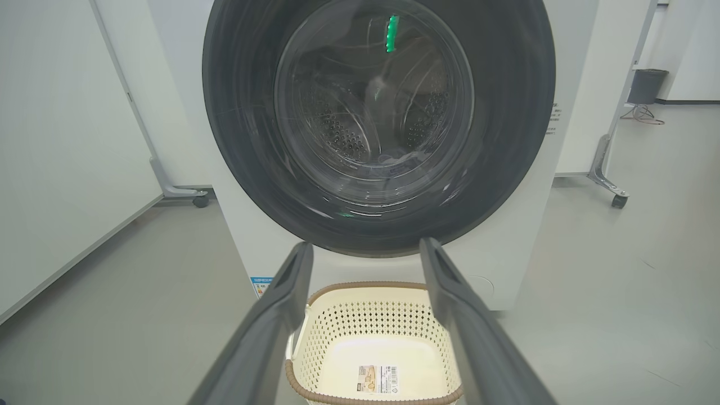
Q1. I want the one farther from the camera, the spot at (82, 274) or the spot at (193, 82).
A1. the spot at (82, 274)

Q2. Estimate the camera's range to the perforated steel drum at (337, 130).
A2. approximately 47.9 cm

Q3. For the log: distance between the perforated steel drum at (337, 130) and the spot at (630, 59)?
A3. approximately 109.9 cm

Q4. Please report the distance between the lens and the spot at (670, 160).
A4. approximately 137.3 cm

Q5. distance camera the spot at (630, 59)
A5. approximately 88.0 cm

Q6. Which is closer to the camera if you compare the spot at (240, 55) and the spot at (351, 161)?
A6. the spot at (240, 55)

Q7. Estimate the camera's range to the spot at (120, 71).
A7. approximately 96.8 cm

Q8. What distance is there between the spot at (82, 274) and the spot at (120, 71)?
A8. approximately 73.2 cm

